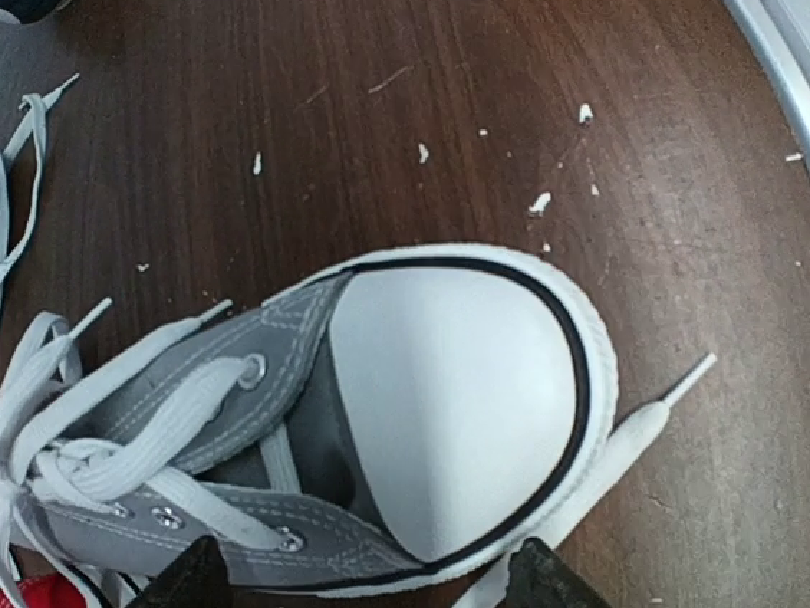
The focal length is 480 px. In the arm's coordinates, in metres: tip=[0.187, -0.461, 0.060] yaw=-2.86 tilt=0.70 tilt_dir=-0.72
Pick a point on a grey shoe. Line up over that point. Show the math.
Grey shoe: at (371, 433)
Spot straight below the gripper: (381, 556)
Offset right in the image ≈ 0.000 m
Offset up in the image ≈ 0.029 m
Image right, in the arm's axes = (cos(yaw), sin(yaw)) = (cos(-2.86), sin(-2.86)) = (-0.961, -0.278)
Image up, in the arm's axes = (-sin(yaw), cos(yaw)) = (0.278, -0.961)
Move = offset right × image right + offset up × image up = 0.000 × (-0.961, -0.278) + 0.029 × (0.278, -0.961) = (0.008, -0.028) m
Target = tip + move = (0.187, -0.461) + (0.008, -0.028) = (0.195, -0.489) m
Distance to move = √(0.008² + (-0.028)²) = 0.029 m
Lined up to begin with (within 0.02 m)? 0.029 ≥ 0.02, so no
